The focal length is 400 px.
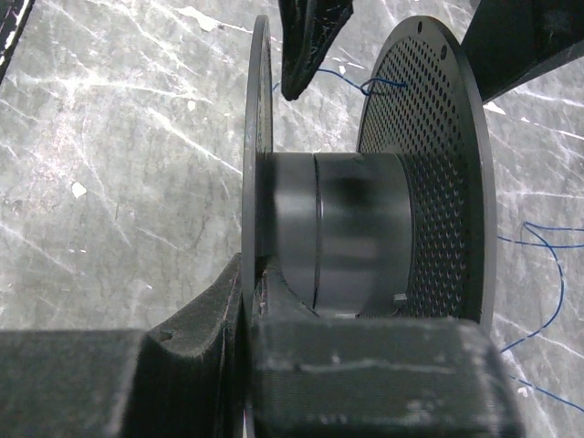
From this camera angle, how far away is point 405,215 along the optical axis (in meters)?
0.167

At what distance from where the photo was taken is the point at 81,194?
272 millimetres

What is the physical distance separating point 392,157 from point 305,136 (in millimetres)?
161

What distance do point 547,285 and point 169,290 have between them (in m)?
0.335

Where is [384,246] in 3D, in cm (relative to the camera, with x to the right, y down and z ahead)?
(3.8, 1.2, 16.7)

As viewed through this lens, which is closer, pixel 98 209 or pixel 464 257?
pixel 464 257

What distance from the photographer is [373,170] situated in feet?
0.588

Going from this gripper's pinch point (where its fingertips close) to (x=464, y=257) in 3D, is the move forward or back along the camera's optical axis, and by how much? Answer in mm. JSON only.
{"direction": "back", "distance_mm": 24}

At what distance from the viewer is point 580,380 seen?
359 millimetres

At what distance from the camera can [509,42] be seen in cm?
17.3

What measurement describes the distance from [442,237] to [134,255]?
212mm

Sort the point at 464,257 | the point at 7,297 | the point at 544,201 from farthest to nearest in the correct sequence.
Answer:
the point at 544,201 → the point at 7,297 → the point at 464,257

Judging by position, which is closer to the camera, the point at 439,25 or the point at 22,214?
the point at 439,25

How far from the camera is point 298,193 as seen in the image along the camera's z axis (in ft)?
0.563

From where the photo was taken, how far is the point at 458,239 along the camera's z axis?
0.419 ft

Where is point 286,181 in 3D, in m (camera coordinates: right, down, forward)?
(-0.003, -0.017, 0.175)

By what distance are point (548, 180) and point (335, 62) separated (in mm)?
243

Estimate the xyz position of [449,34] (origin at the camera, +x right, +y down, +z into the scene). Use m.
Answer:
(0.054, -0.064, 0.138)

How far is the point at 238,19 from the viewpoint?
1.124 feet

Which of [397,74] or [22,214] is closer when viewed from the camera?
[397,74]

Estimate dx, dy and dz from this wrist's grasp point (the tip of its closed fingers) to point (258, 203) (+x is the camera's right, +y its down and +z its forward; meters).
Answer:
(0.002, -0.023, -0.015)

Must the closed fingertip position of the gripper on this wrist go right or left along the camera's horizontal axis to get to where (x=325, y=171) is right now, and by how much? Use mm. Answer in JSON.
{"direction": "right", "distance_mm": 29}

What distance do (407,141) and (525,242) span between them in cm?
27.2

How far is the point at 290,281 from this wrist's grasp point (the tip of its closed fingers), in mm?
27

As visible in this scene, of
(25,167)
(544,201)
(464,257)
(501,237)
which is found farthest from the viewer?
(544,201)

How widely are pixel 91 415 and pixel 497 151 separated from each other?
0.430 meters

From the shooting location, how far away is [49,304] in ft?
0.824
